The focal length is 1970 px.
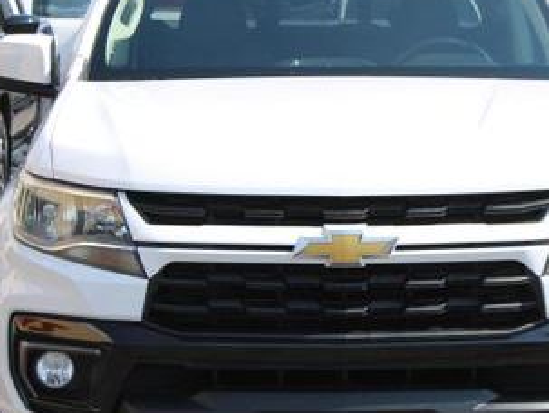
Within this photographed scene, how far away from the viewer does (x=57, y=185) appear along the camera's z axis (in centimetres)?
513

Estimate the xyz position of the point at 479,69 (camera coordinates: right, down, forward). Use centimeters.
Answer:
(64, -42, 611)

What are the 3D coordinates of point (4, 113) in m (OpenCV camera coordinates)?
(-1.78, -0.62, 13.13)

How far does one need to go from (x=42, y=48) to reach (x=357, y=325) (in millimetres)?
2150

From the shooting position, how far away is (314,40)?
20.8 feet

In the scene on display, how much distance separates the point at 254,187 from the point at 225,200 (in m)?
0.08

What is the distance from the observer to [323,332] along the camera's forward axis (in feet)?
15.7

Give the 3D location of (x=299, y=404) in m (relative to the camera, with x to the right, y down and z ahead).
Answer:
(0.06, 0.48, 4.75)

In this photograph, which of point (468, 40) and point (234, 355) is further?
point (468, 40)

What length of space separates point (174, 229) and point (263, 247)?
0.23m

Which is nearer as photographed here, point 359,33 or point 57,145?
point 57,145

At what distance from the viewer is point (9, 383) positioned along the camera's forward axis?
16.6ft

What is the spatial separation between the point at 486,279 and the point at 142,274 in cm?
85

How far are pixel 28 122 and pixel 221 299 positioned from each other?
412 inches

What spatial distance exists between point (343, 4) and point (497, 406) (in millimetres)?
2060

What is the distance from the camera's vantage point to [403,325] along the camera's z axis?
481 centimetres

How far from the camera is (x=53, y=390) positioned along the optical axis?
4971 millimetres

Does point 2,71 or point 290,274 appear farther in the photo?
point 2,71

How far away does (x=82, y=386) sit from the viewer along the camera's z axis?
4.91 metres

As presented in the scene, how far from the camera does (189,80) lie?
602 cm

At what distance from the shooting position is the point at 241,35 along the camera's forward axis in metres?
6.35
